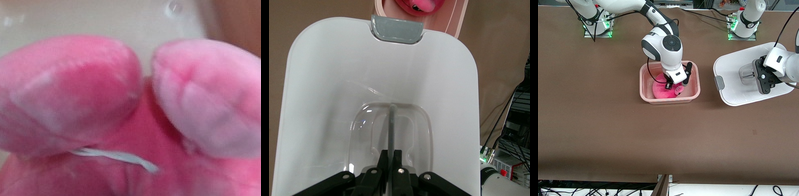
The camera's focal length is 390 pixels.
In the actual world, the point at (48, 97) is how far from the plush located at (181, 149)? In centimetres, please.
About 5.7 centimeters
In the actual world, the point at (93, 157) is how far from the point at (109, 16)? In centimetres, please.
About 13.6 centimeters
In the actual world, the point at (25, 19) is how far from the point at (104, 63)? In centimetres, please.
About 14.6 centimeters
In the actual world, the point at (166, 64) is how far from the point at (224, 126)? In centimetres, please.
About 3.4 centimeters
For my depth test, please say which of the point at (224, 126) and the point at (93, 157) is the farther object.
The point at (93, 157)
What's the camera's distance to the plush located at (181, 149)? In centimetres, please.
About 16.2 centimeters
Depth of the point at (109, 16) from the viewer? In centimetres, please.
About 27.8 centimeters
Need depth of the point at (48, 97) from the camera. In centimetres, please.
About 15.4 centimeters
